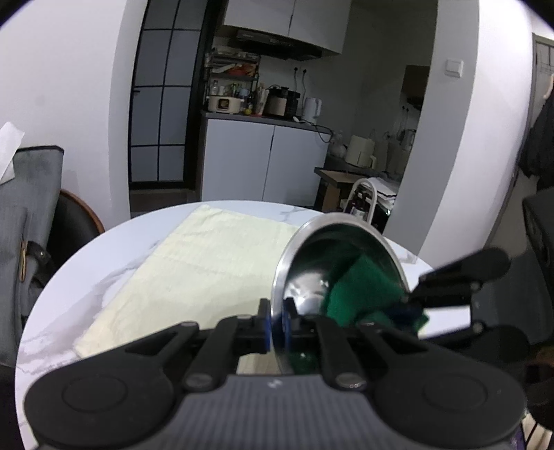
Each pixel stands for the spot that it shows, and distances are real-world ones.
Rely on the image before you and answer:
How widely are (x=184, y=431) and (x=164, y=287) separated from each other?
21.2 centimetres

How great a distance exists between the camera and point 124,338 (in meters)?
0.174

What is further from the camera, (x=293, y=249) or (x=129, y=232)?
(x=129, y=232)

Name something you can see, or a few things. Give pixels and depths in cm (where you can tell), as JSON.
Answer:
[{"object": "white marble table", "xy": [70, 312], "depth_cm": 17.6}, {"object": "cloth", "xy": [359, 290]}, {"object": "pale yellow mat", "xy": [194, 270], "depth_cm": 26.4}, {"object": "shiny steel bowl", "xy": [312, 274], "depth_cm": 18.6}, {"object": "kitchen counter", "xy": [263, 121]}]

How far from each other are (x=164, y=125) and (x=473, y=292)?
7.731 ft

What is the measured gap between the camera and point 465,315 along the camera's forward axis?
267mm

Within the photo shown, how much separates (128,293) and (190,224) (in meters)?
0.154

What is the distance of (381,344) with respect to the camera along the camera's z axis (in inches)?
2.98

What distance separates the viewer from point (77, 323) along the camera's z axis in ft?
0.557

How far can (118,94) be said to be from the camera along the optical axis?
43.6cm

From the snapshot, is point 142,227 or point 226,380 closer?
point 226,380

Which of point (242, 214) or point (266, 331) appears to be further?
point (242, 214)

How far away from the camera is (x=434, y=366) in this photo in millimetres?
60

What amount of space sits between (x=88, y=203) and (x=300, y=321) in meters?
0.610

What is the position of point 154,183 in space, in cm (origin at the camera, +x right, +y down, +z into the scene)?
(-112.1, -60.2, 215.1)

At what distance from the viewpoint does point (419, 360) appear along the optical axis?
0.212 feet

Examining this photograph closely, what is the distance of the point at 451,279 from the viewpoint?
153 millimetres

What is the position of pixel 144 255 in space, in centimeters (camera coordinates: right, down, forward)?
(-15.0, 0.9, 27.0)
